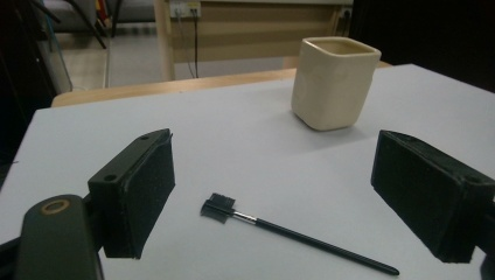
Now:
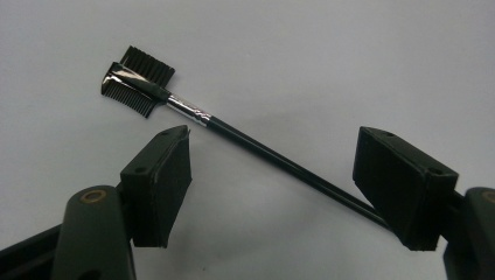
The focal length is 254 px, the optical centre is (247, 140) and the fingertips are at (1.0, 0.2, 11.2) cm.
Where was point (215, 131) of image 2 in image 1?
[260, 226]
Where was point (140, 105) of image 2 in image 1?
[220, 218]
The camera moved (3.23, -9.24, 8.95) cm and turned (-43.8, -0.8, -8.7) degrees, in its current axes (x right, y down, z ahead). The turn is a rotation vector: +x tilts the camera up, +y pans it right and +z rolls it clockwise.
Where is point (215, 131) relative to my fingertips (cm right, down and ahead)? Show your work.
Same point in image 1: (260, 226)
Lens distortion: small
Without the rotation = (260, 226) rotated by (43.8, 0.8, 8.7) degrees = (267, 23)
Disparity in y = 23 - 131 = -108 px
Pixels from centre = 23 - 140 = -117 px
Depth = (focal length * move down - pixels from centre * move ahead) / disparity = (254 * (-9.24) - (-117) * 8.95) / (-108) = (-2346.96 - (-1047.15)) / (-108) = -1299.81 / (-108) = 12.0 cm
Right of the camera = (x - centre x) * depth / focal length = (215 - 247) * 12.0 / 254 = -1.5 cm
Down from the camera = (y - centre y) * depth / focal length = (131 - 140) * 12.0 / 254 = -0.4 cm
From the fingertips = (right, down, depth) - fingertips = (-1.5, -0.4, 12.0) - (1.0, 0.2, 11.2) = (-2.5, -0.6, 0.8) cm
Would the fingertips close on that exact spot? maybe
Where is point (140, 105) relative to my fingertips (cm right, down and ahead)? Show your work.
Same point in image 1: (220, 218)
Lens distortion: small
Without the rotation = (220, 218) rotated by (43.8, 0.8, 8.7) degrees = (226, 7)
Disparity in y = 7 - 105 = -98 px
Pixels from centre = 7 - 140 = -133 px
Depth = (focal length * move down - pixels from centre * move ahead) / disparity = (254 * (-9.24) - (-133) * 8.95) / (-98) = (-2346.96 - (-1190.35)) / (-98) = -1156.61 / (-98) = 11.8 cm
Right of the camera = (x - centre x) * depth / focal length = (140 - 247) * 11.8 / 254 = -5.0 cm
Down from the camera = (y - centre y) * depth / focal length = (105 - 140) * 11.8 / 254 = -1.6 cm
From the fingertips = (right, down, depth) - fingertips = (-5.0, -1.6, 11.8) - (1.0, 0.2, 11.2) = (-6.0, -1.8, 0.6) cm
Would the fingertips close on that exact spot? no
